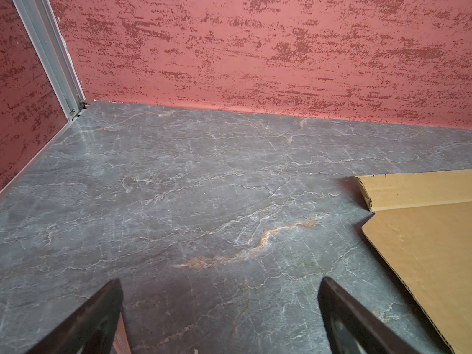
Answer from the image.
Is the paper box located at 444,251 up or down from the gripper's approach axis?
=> down
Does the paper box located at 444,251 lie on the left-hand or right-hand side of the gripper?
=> right
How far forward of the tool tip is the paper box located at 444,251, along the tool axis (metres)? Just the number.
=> 0.102
